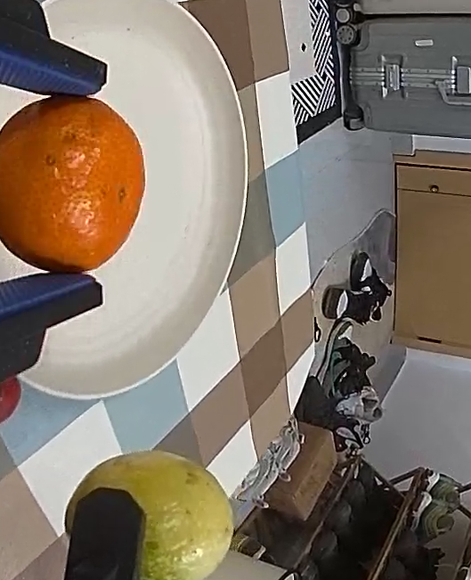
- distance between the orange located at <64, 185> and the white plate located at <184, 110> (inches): 11
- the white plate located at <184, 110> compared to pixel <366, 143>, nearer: white plate located at <184, 110>
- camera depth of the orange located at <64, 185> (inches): 4
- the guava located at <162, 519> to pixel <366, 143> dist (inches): 85
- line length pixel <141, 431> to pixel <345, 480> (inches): 68
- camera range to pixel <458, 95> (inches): 63
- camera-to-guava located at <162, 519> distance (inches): 6
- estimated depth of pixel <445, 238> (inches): 99
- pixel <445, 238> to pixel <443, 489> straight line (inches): 48
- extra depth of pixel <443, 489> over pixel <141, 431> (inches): 56
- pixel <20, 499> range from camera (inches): 13
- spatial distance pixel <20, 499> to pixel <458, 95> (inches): 68
